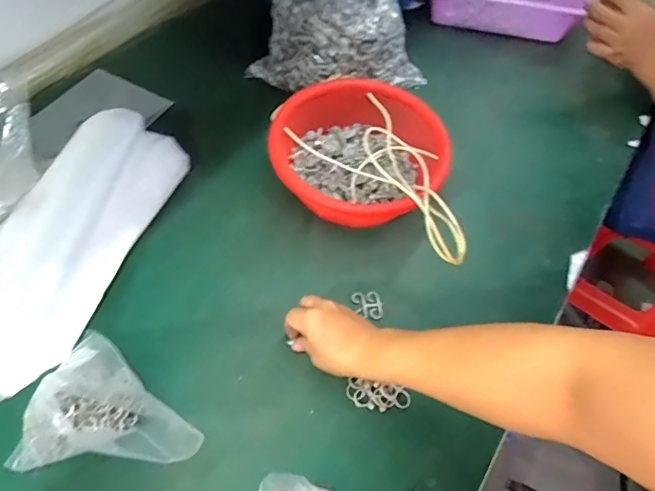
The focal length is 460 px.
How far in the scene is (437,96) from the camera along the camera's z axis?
752 millimetres

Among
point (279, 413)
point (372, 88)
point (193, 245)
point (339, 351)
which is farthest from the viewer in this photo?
point (372, 88)

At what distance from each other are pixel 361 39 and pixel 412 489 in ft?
1.864

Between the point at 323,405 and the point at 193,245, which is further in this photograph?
the point at 193,245

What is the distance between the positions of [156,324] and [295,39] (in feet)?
1.462

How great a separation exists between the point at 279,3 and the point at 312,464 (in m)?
0.624

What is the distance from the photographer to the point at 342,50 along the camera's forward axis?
0.655m

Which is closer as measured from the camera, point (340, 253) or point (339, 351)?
point (339, 351)

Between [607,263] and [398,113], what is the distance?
109.6cm

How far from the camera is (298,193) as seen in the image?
21.47 inches

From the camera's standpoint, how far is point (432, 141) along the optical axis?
24.08 inches

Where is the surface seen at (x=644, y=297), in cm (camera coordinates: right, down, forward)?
(94.2, 15.4, 136.6)

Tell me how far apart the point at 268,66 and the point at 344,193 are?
11.22 inches

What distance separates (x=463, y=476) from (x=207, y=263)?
362 millimetres

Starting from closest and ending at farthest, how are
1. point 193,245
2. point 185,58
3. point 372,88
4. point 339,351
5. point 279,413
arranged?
1. point 339,351
2. point 279,413
3. point 193,245
4. point 372,88
5. point 185,58

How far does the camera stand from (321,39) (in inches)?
25.63

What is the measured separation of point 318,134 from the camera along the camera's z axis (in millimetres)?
657

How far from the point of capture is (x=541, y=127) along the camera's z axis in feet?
2.283

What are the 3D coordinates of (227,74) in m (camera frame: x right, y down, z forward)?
(-0.164, -0.281, 0.754)

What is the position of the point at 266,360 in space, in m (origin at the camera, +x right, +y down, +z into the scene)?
(-0.068, 0.128, 0.511)

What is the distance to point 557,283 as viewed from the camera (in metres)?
0.590

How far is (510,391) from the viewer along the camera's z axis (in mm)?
323

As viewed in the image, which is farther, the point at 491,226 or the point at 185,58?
the point at 185,58
